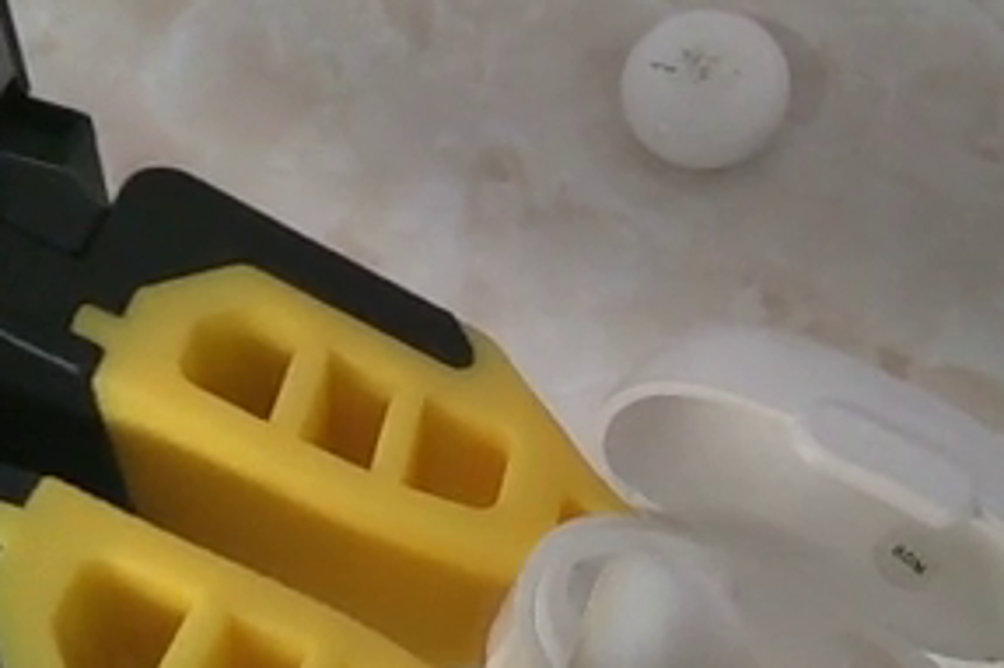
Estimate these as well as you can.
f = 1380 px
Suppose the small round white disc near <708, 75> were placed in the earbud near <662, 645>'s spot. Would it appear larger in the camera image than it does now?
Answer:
yes
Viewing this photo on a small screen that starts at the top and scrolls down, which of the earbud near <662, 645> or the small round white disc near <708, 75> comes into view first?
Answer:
the small round white disc
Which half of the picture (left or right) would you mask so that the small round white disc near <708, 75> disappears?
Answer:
right
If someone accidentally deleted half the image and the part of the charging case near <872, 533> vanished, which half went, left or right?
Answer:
right
